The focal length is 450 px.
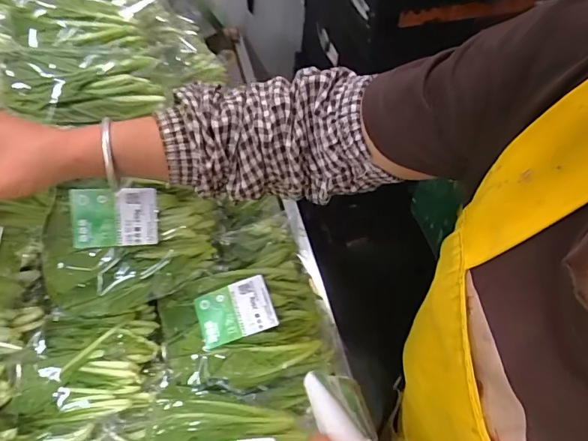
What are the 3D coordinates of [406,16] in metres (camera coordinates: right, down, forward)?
(0.155, -0.281, 0.619)

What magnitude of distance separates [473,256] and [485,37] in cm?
14.0

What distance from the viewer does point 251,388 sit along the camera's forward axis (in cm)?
48.0

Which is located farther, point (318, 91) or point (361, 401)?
point (361, 401)

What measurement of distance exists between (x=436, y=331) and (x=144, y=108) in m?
0.399

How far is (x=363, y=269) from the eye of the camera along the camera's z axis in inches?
52.09

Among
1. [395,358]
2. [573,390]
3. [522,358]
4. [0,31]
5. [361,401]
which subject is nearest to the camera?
[573,390]

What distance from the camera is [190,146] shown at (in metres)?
0.377

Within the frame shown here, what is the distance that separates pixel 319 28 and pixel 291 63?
0.202 meters

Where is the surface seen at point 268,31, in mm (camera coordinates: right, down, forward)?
(-54, -404, 957)

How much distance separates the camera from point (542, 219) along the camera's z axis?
245 millimetres

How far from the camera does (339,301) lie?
134.5cm

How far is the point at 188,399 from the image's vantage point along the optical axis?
44.4 cm

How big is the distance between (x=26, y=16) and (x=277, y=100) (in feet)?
1.203

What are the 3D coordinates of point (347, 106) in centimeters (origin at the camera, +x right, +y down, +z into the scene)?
(4.2, -8.9, 35.2)

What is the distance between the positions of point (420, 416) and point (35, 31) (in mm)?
574

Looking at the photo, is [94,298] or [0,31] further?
[0,31]

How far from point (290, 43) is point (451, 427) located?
0.888m

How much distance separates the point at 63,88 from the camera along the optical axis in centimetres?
48.3

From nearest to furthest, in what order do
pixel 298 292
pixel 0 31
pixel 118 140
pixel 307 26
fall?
pixel 118 140
pixel 298 292
pixel 0 31
pixel 307 26

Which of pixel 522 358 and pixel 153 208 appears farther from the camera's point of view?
pixel 153 208

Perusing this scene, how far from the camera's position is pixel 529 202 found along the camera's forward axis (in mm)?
251

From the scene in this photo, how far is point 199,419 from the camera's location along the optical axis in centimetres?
42.4
